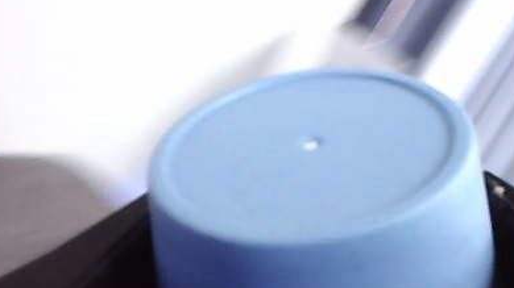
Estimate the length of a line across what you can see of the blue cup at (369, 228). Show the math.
Real size ≈ 5.5 cm
Endpoints: (152, 228), (490, 228)
Size in pixels = 490 − 152 = 338 px
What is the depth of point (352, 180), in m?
0.09
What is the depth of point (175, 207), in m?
0.09
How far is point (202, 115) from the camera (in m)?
0.11
